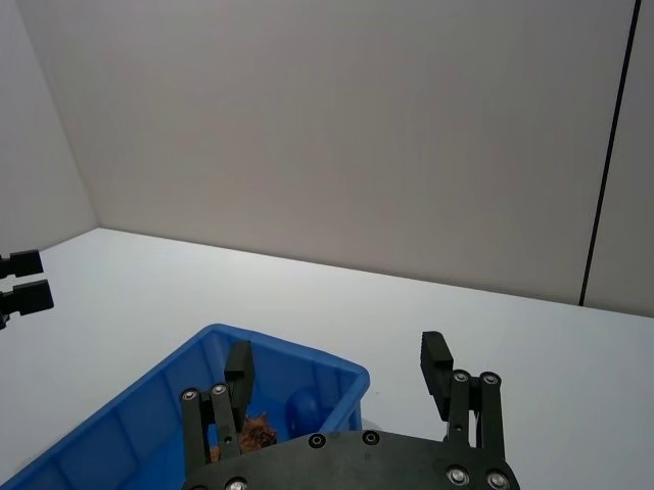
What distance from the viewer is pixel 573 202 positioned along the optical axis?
1.446 feet

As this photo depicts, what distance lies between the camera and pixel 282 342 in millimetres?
365

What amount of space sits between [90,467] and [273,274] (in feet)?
1.219

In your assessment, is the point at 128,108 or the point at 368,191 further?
the point at 128,108

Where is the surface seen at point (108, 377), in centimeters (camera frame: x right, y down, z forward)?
(-24.9, 15.2, 45.9)

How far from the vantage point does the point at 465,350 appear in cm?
43.2

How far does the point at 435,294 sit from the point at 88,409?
0.425 meters

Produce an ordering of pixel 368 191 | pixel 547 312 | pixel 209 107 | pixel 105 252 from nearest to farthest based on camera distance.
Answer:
1. pixel 547 312
2. pixel 368 191
3. pixel 209 107
4. pixel 105 252

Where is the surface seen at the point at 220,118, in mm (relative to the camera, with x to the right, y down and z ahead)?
(-165, -200, 632)

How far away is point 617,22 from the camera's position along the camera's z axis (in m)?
0.363

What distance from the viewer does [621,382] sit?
14.57 inches

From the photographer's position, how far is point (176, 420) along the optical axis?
1.206ft

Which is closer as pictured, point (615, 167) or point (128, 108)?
point (615, 167)

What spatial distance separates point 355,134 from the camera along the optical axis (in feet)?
1.751

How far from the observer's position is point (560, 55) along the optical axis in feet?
1.286

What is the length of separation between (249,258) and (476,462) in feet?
2.049

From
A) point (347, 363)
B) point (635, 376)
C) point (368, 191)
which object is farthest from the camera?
point (368, 191)

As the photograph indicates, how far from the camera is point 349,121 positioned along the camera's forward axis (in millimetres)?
531

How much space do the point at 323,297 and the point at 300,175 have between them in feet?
0.613

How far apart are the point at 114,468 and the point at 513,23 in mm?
542

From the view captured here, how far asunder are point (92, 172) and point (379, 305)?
0.711 metres

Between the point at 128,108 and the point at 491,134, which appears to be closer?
the point at 491,134

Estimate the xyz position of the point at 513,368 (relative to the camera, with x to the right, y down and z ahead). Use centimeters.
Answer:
(18.9, 12.3, 40.1)
